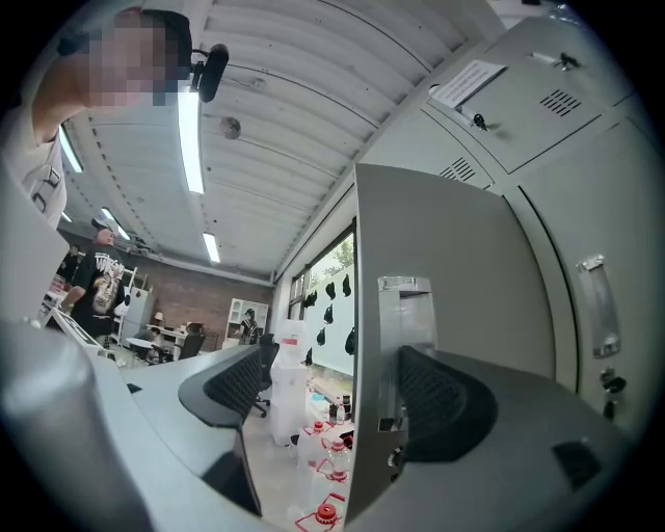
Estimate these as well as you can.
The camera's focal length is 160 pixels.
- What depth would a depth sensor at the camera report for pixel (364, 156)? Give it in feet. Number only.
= 4.3
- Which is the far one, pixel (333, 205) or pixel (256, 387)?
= pixel (333, 205)
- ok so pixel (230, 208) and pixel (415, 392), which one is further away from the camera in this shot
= pixel (230, 208)
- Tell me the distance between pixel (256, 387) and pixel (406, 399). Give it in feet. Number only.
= 0.3
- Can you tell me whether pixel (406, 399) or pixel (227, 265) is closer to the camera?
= pixel (406, 399)
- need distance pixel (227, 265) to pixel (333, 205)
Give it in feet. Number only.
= 12.5
